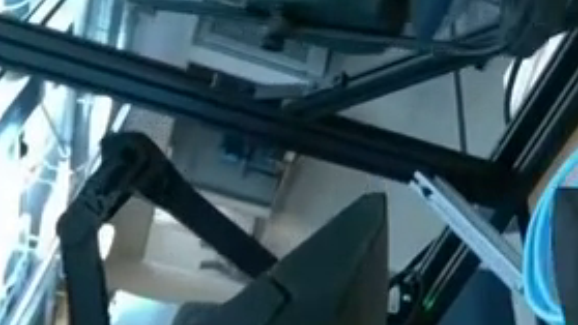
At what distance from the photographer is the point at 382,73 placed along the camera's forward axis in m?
0.53

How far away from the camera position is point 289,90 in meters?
0.56

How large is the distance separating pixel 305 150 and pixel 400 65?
11.4cm

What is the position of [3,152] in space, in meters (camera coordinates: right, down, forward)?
(-1.890, -0.088, 4.891)

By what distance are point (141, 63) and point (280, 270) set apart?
1.662 feet

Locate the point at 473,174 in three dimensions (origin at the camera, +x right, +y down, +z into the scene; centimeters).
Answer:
(16.7, 1.2, 58.9)

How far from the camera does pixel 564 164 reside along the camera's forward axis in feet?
1.64

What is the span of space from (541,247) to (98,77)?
375 mm

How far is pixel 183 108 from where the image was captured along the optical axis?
1.860 feet

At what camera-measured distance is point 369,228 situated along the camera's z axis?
0.09m

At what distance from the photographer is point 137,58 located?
0.56 metres

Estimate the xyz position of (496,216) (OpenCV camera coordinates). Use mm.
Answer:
(190, 50, 597)

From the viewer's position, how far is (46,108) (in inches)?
201.46

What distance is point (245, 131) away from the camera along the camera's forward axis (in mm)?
574

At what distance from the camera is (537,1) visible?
0.29 m
